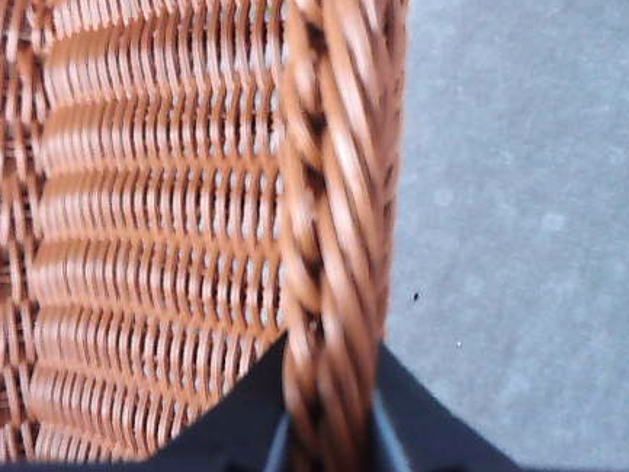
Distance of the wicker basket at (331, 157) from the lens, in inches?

3.6in.

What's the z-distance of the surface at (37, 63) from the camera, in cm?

24.2cm.

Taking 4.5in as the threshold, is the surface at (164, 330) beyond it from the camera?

Yes.

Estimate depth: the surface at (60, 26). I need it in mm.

236mm.

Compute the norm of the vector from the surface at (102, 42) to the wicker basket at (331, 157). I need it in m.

0.161m.

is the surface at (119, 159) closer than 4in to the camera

No.

